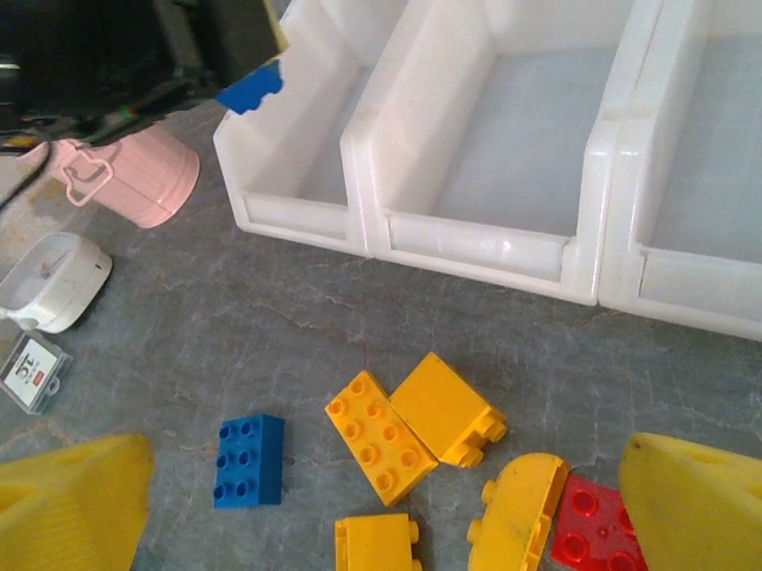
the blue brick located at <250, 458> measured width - 3.6 centimetres.
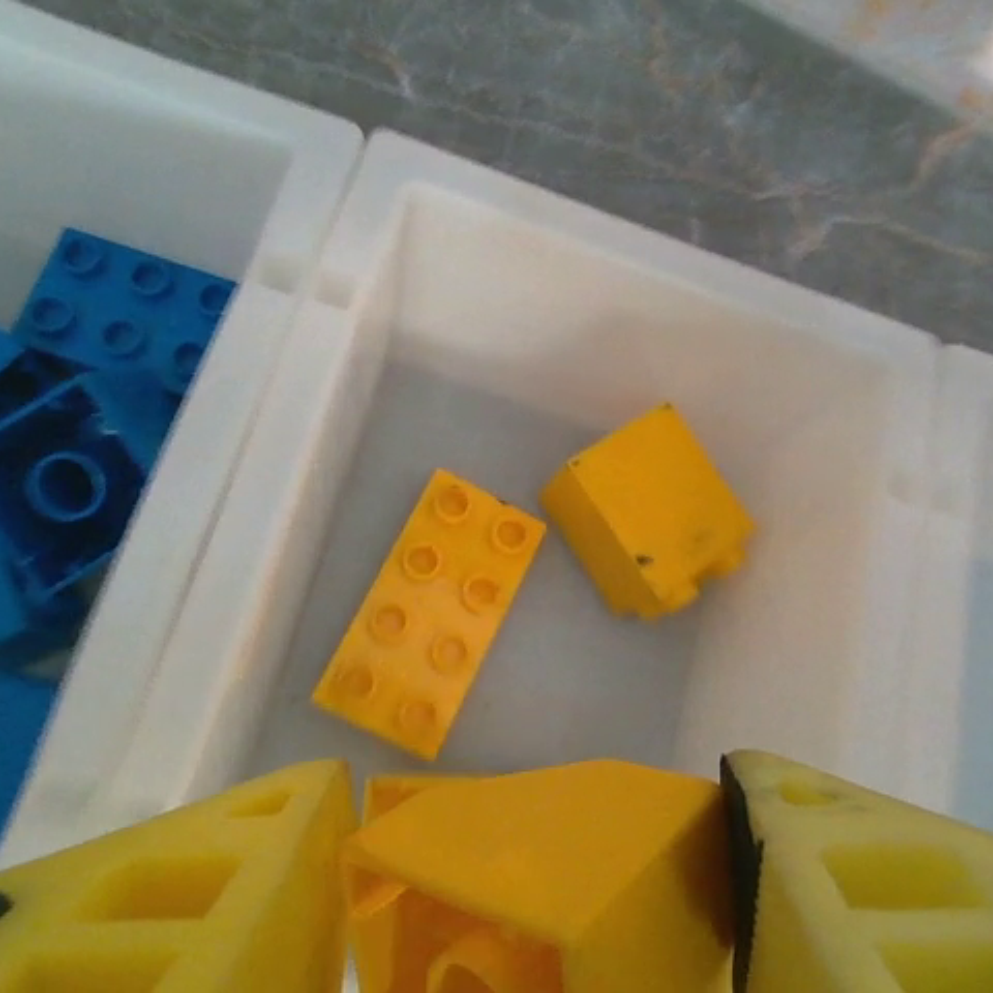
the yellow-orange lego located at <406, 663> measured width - 3.1 centimetres.
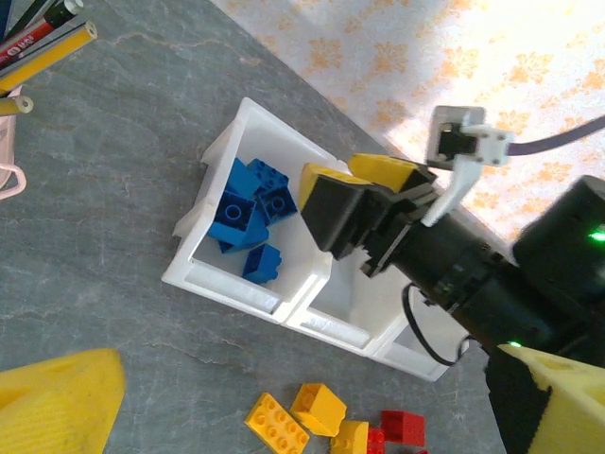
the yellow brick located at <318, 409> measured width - 5.0 centimetres.
